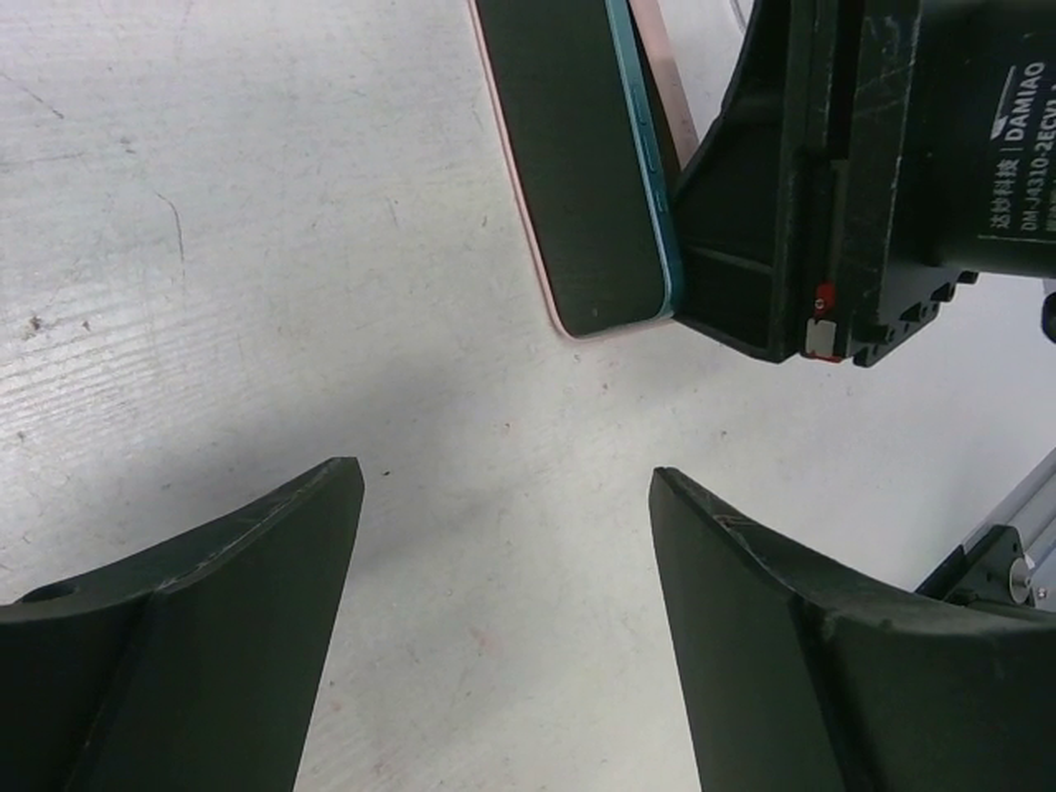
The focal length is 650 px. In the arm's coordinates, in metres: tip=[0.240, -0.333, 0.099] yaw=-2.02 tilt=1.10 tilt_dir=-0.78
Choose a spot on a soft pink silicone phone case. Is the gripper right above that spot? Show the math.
Soft pink silicone phone case: at (654, 32)
Going straight down, the gripper lands at: (383, 477)
Gap right in the picture ≈ 0.051 m
Gap up in the picture ≈ 0.134 m
Picture right, in the arm's axes = (cos(yaw), sin(yaw)) = (cos(-2.02), sin(-2.02)) = (-0.434, -0.901)
Picture up, in the arm's axes = (-sin(yaw), cos(yaw)) = (0.901, -0.434)
Move = gap right · picture right + gap up · picture up = 0.051 · (-0.434, -0.901) + 0.134 · (0.901, -0.434) = (0.099, -0.104) m
New position = tip + move = (0.240, -0.333) + (0.099, -0.104) = (0.339, -0.437) m
Length of the move = √(0.099² + (-0.104)²) = 0.144 m
Lined up (within 0.02 m)? 0.144 ≥ 0.02, so no
